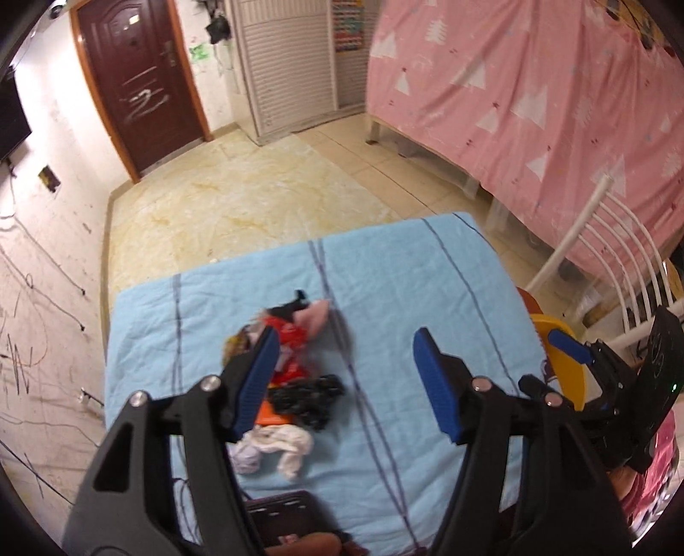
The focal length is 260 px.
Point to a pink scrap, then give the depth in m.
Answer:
(316, 317), 0.252 m

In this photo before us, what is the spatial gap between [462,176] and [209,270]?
1.478m

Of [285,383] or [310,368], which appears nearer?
[285,383]

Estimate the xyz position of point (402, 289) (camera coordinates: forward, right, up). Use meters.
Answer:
(0.308, 0.066, -0.023)

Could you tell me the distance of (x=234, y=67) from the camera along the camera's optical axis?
1.374m

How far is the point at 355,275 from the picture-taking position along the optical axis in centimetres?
32.0

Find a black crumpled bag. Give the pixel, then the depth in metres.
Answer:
[308, 398], 0.210 metres

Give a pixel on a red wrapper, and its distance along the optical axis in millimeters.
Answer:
[287, 342], 223 millimeters

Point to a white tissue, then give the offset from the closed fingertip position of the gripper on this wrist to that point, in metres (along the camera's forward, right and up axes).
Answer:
(274, 449), offset (0.059, -0.064, -0.126)

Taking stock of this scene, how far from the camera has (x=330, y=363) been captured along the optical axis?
0.856 feet

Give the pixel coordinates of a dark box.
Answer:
(282, 513)

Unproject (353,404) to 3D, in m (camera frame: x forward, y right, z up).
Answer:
(0.236, 0.007, -0.132)

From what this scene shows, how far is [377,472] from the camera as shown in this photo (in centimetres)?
19.3

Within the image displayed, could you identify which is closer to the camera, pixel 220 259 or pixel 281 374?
pixel 281 374

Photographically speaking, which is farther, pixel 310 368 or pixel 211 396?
pixel 310 368

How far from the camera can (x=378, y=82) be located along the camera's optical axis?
1386 millimetres

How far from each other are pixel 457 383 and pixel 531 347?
26.6 centimetres

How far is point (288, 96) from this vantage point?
5.624 ft

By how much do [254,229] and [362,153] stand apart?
956mm

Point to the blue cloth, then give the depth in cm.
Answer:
[428,300], 29.9 cm

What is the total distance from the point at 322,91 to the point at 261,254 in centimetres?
210.3

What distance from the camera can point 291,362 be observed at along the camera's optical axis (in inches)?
8.81

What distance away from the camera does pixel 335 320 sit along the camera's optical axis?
0.288 m
